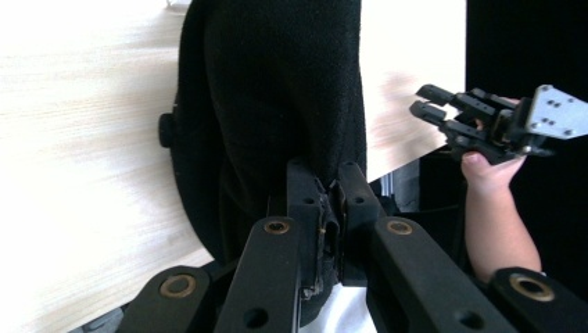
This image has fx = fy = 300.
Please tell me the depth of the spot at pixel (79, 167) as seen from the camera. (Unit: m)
About 0.22 metres
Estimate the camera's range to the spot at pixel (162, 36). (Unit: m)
About 0.24 metres
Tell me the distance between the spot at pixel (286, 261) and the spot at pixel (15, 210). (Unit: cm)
About 23 centimetres
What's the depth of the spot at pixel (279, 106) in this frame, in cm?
About 11 centimetres
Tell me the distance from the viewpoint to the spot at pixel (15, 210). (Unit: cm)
About 20 centimetres
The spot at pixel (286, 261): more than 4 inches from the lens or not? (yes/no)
No
